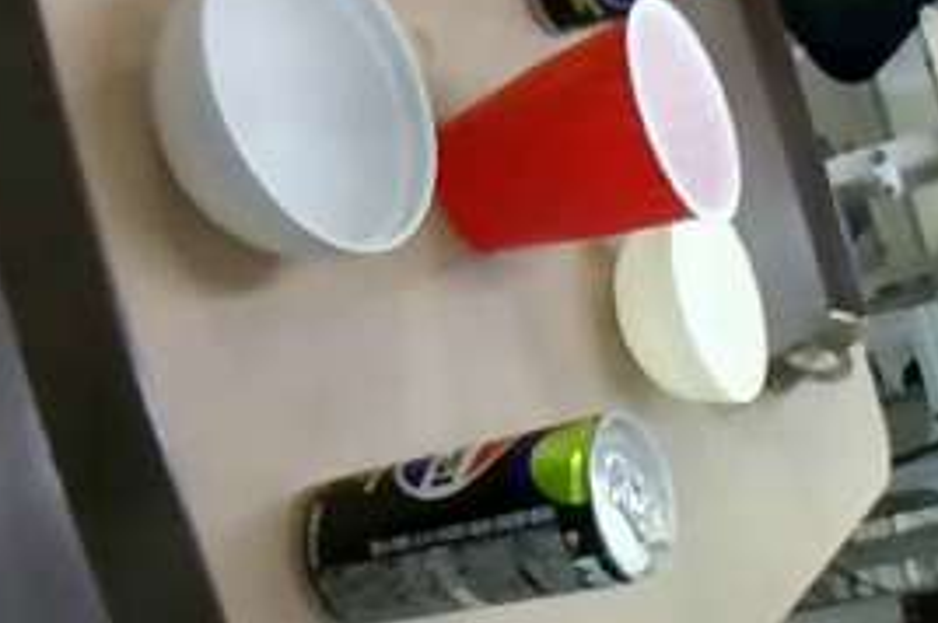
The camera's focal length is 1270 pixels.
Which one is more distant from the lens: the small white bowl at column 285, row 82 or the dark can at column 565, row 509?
small white bowl
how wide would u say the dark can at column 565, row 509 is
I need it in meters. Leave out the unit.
0.051
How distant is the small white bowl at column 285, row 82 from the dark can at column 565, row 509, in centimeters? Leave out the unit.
19.6
